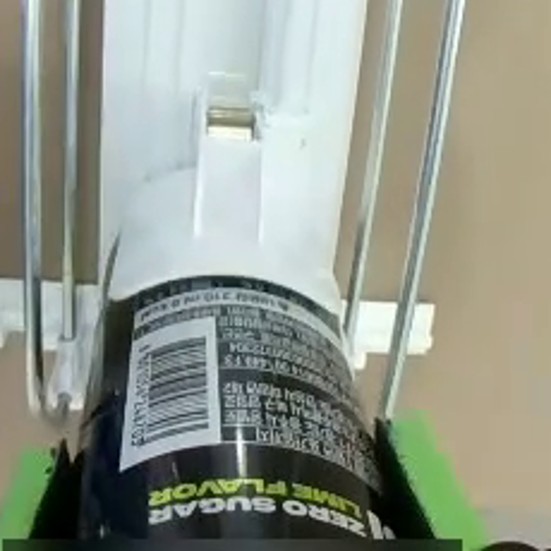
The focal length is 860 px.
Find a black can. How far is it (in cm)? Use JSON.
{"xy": [226, 430], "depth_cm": 11.9}
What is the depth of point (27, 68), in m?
0.21
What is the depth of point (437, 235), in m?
0.24
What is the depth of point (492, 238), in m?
0.24
